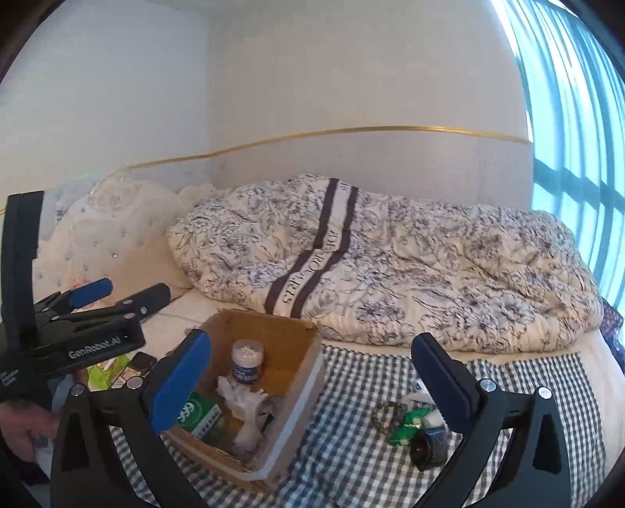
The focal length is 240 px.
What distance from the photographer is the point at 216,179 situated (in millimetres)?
1625

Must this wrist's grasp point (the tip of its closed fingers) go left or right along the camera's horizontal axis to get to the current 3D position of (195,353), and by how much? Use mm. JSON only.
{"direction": "left", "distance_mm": 52}

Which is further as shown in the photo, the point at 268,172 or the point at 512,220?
the point at 268,172

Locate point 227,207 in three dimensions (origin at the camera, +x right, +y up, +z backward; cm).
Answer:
(-35.1, 22.8, -93.5)

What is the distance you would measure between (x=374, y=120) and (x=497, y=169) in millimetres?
690

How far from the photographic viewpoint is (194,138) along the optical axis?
1429mm

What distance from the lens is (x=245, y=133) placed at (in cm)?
140.2

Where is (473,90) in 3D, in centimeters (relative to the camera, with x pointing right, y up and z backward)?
(80.5, 86.2, -76.6)

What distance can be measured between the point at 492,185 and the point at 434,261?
2.217 ft

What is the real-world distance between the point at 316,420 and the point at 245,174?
4.942 ft

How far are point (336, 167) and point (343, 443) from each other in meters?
1.236

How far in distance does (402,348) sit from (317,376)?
0.798ft

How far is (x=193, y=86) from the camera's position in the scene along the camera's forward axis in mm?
1284

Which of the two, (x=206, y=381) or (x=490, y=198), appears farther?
(x=490, y=198)

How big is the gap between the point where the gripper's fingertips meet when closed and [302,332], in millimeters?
311

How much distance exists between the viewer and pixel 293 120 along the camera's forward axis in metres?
1.242

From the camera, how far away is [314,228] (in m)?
0.864

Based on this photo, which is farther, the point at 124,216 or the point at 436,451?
the point at 124,216

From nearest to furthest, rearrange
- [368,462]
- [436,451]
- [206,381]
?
1. [436,451]
2. [368,462]
3. [206,381]

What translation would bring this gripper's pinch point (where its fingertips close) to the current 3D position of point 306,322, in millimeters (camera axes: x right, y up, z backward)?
(-11, -70, -289)

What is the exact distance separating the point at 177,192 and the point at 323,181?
103.5 cm

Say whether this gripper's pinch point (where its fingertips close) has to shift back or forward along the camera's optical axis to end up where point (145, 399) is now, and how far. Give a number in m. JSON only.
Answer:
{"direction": "back", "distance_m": 0.071}

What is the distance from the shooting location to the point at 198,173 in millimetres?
1516

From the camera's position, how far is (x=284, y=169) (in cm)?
137.3

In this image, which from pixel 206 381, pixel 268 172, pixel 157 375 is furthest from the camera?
pixel 268 172

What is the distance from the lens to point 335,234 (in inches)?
33.97

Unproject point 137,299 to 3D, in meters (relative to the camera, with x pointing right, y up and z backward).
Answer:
(-0.117, -0.025, -0.130)
